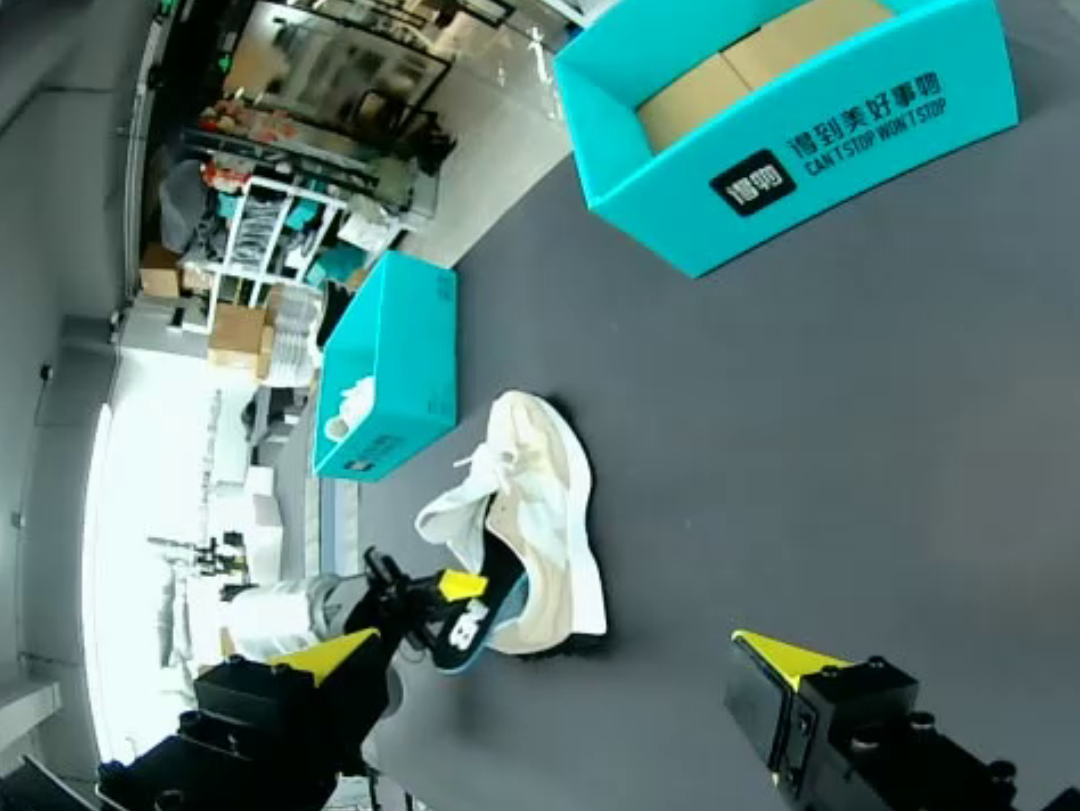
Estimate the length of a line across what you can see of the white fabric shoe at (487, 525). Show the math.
Physical size ≈ 15.9 cm
Opposite edges: (420, 533), (583, 516)
Size in pixels = sqrt((583 - 420)^2 + (533 - 516)^2) = 164 px
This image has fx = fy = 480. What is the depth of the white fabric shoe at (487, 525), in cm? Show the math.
Depth = focal length * physical size / size in pixels = 480 * 15.9 / 164 = 46.5 cm
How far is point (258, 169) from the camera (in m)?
2.34
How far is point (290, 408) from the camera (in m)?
3.14
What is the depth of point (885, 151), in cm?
23.9
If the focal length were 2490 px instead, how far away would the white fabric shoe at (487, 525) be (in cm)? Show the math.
Depth = focal length * physical size / size in pixels = 2490 * 15.9 / 164 = 241.4 cm
